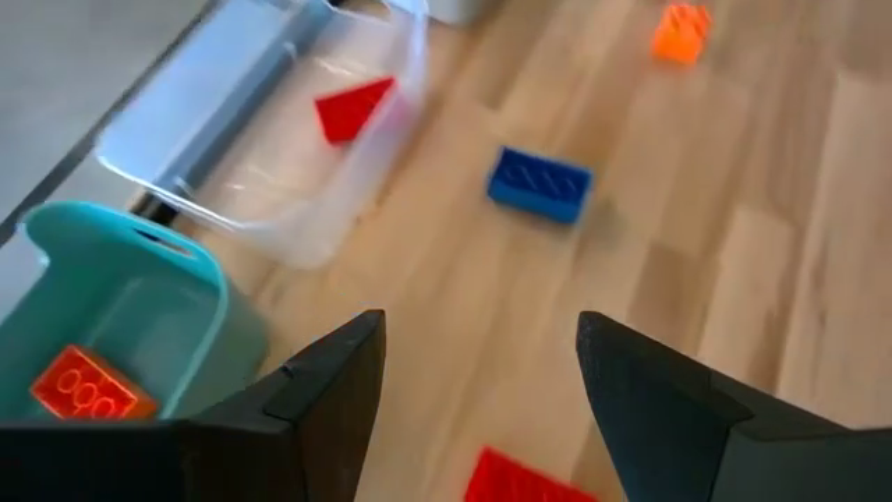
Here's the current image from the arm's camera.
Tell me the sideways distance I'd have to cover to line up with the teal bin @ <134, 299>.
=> 22.1 cm left.
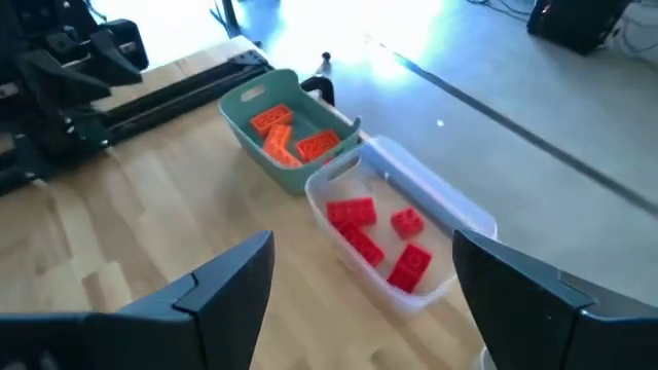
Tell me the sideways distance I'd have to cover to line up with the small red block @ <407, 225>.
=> 8.1 cm right.
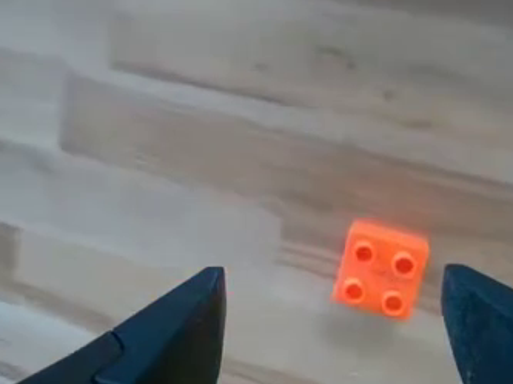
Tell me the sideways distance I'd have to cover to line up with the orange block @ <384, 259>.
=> 2.5 cm right.
